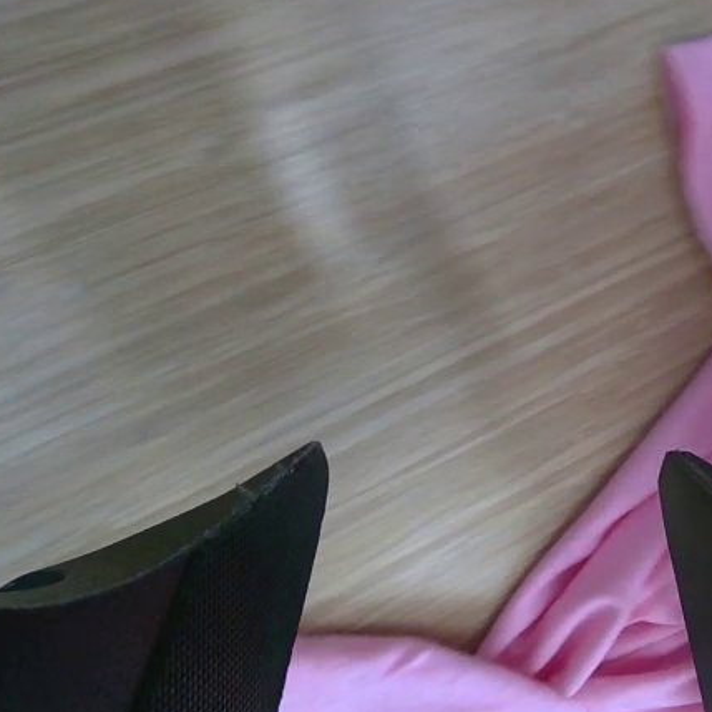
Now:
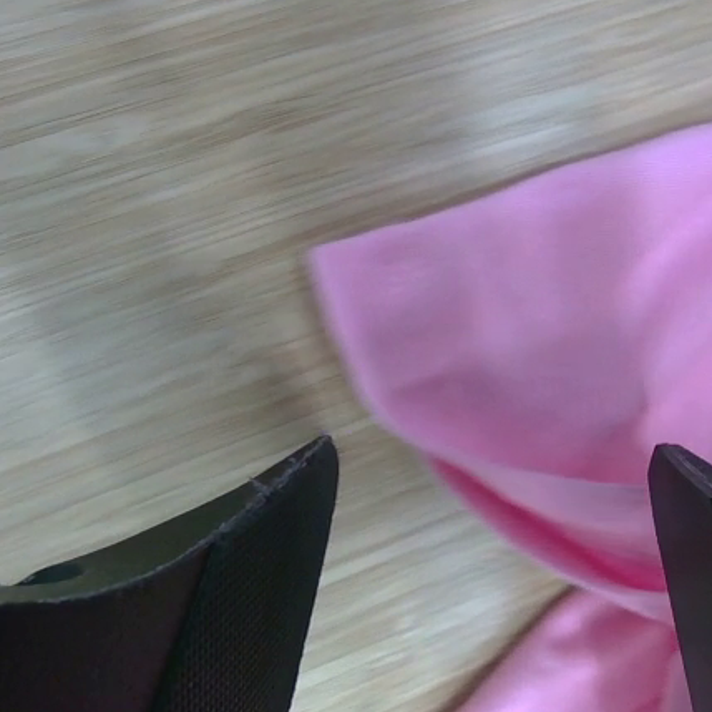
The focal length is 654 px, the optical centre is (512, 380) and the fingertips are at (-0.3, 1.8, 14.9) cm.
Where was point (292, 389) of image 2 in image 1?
[599, 136]
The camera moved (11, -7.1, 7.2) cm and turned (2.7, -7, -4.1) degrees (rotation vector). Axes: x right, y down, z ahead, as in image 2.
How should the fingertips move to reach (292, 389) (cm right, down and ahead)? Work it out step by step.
Match in image 1: (599, 136)
Lens distortion: small
Corrected for the turn = (599, 136) rotated by (-2.7, 7, 4.1) degrees = (696, 175)
Disparity in x = 696 − 292 = 404 px
Pixels from centre = 696 − 512 = 184 px
Depth = (focal length × move right − pixels from centre × move ahead) / disparity = (654 × 11 − 184 × 7.2) / 404 = (7194 − 1324.8) / 404 = 5869.2 / 404 = 14.5 cm
Right of the camera = (x − centre x) × depth / focal length = (292 − 512) × 14.5 / 654 = -4.9 cm
Down from the camera = (y − centre y) × depth / focal length = (389 − 380) × 14.5 / 654 = 0.2 cm
Offset = (right, down, depth) − fingertips = (-4.9, 0.2, 14.5) − (-0.3, 1.8, 14.9) = (-4.6, -1.6, -0.4) cm
Between the fingers? maybe
